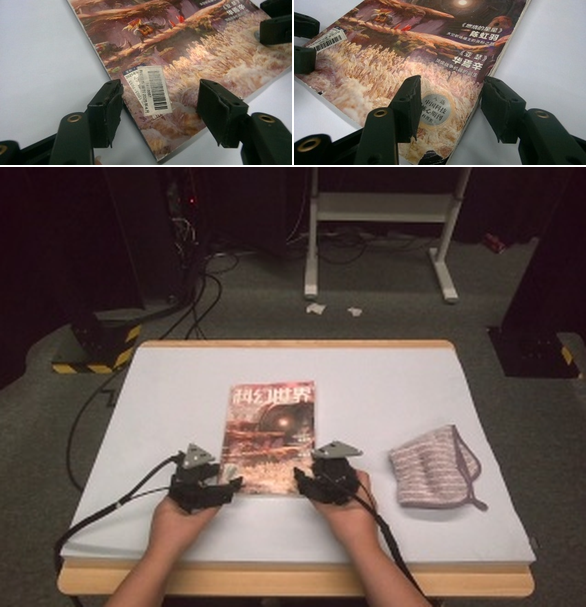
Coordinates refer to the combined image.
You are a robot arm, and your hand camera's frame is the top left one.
### the depth at the magazine at (x=179, y=52)? Answer in cm. Answer in a sentence.
The depth at the magazine at (x=179, y=52) is 12.4 centimeters.

### distance from camera to the barcode sticker at (x=155, y=90)? Answer in cm. Answer in a sentence.
The camera is separated from the barcode sticker at (x=155, y=90) by 10.1 centimeters.

### Can you tell if the spot at (x=23, y=147) is closer to the camera than the spot at (x=226, y=81)? Return a boolean.
true

### Taking depth into account, what's the distance between the barcode sticker at (x=155, y=90) and the magazine at (x=179, y=52)? Answer in cm. Answer in a sentence.
The distance separating the barcode sticker at (x=155, y=90) and the magazine at (x=179, y=52) is roughly 4.4 centimeters.

### What's the extra depth of the spot at (x=210, y=17) beyond the spot at (x=178, y=79)? Answer in cm. Answer in a sentence.
The camera's distance to the spot at (x=210, y=17) is greater than its distance to the spot at (x=178, y=79) by 5.3 centimeters.

### From the camera, how far is the spot at (x=212, y=77)? Answer in cm. Answer in a sentence.
The z-distance from the camera to the spot at (x=212, y=77) is 11.3 centimeters.

### Distance of the spot at (x=194, y=110) relative to the spot at (x=210, y=17)? Answer in cm. Answer in a sentence.
The estimated distance from the spot at (x=194, y=110) to the spot at (x=210, y=17) is 11.6 centimeters.

